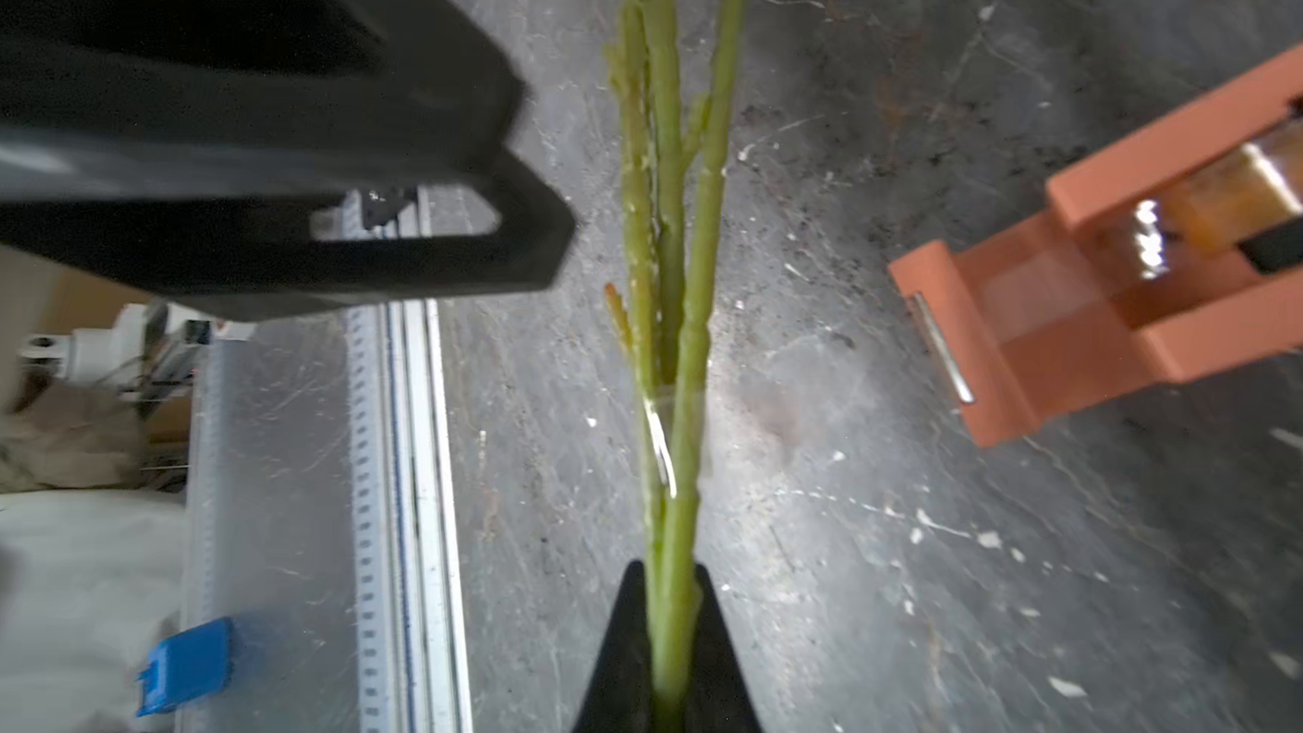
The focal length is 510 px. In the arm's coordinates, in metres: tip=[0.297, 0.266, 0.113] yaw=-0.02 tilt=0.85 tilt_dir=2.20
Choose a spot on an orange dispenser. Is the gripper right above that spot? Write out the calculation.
Orange dispenser: at (1232, 238)
Spot straight below the gripper: (847, 497)
Gap right in the image: about 0.090 m
Gap up in the image: about 0.060 m
Image right, in the arm's axes = (cos(yaw), sin(yaw)) = (cos(-0.02), sin(-0.02)) = (1.000, -0.020)
Image up, in the arm's axes = (-sin(yaw), cos(yaw)) = (0.020, 1.000)
Move = gap right * image right + gap up * image up = 0.090 * (1.000, -0.020) + 0.060 * (0.020, 1.000) = (0.091, 0.058) m
Target = tip + move = (0.297, 0.266) + (0.091, 0.058) = (0.388, 0.324) m
Length of the move = sqrt(0.091^2 + 0.058^2) = 0.108 m
Lined up (within 0.02 m)? 0.108 >= 0.02, so no
